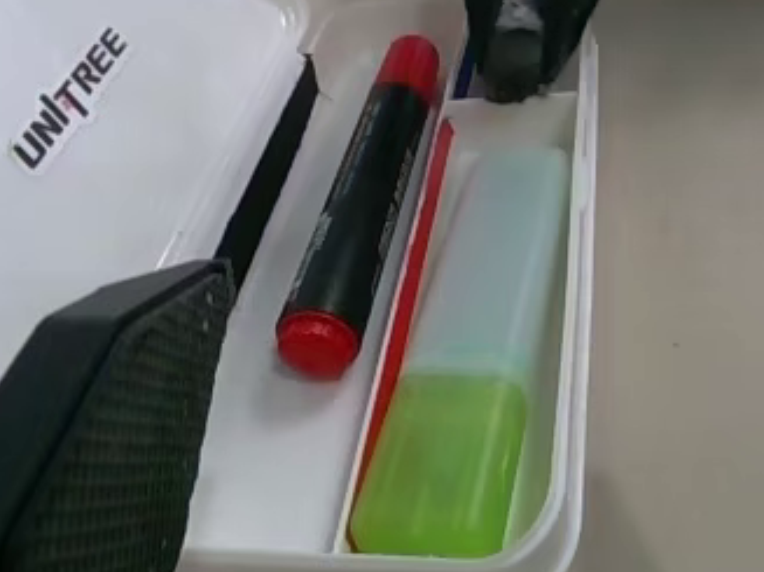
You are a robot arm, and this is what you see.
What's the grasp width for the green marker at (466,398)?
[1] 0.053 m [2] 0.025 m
[2] 0.025 m

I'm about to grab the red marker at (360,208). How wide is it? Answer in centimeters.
1.6 cm.

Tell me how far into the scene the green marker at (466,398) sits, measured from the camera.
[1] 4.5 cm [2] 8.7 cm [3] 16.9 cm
[3] 16.9 cm

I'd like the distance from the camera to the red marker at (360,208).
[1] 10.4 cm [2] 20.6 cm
[2] 20.6 cm

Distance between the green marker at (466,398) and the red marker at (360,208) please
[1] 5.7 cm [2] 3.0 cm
[1] 5.7 cm

